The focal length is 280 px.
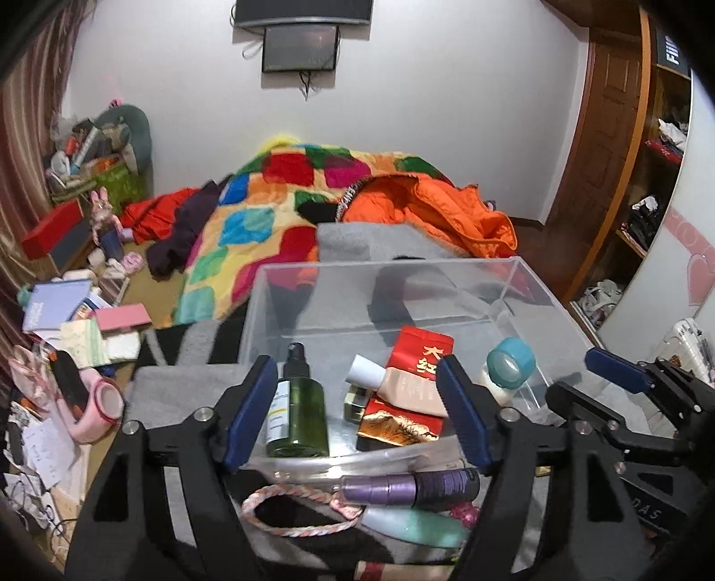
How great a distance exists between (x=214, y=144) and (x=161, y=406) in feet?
5.489

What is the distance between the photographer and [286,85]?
3.944 ft

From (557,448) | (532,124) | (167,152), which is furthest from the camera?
(532,124)

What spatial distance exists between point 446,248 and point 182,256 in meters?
0.693

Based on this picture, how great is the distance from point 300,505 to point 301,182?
2.427ft

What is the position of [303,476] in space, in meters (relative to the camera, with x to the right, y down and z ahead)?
(-0.032, 0.109, 0.130)

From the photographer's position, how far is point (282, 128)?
137.8 centimetres

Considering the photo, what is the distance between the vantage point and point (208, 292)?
44.4 centimetres

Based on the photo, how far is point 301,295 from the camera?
0.239 m

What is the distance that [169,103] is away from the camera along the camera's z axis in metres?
1.060

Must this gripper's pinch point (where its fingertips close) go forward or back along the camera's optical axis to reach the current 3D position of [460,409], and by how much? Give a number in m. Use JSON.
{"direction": "back", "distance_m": 0.047}

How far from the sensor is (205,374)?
0.671 ft

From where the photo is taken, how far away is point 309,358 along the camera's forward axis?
0.241 metres

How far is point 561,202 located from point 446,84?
1.382m

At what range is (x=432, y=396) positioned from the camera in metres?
0.181

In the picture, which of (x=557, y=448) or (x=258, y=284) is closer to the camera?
(x=557, y=448)

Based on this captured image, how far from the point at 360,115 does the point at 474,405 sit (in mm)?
1702

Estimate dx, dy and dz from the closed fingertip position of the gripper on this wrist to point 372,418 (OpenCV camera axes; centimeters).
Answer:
(1.0, 5.3, 4.0)

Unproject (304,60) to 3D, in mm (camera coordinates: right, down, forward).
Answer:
(-283, -1209, 1060)

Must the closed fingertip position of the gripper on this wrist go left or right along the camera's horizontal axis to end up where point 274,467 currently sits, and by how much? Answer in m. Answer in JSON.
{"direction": "left", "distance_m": 0.041}

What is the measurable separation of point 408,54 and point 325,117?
0.650 metres

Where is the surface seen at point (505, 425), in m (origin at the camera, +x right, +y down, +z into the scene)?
(0.044, 0.041, 0.065)

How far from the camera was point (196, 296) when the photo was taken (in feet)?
1.467

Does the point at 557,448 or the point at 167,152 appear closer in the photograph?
the point at 557,448

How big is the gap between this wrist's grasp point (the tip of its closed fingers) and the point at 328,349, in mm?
125

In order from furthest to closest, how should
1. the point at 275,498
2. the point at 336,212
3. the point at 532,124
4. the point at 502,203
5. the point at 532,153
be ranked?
1. the point at 502,203
2. the point at 532,153
3. the point at 532,124
4. the point at 336,212
5. the point at 275,498

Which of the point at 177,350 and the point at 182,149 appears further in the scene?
the point at 182,149
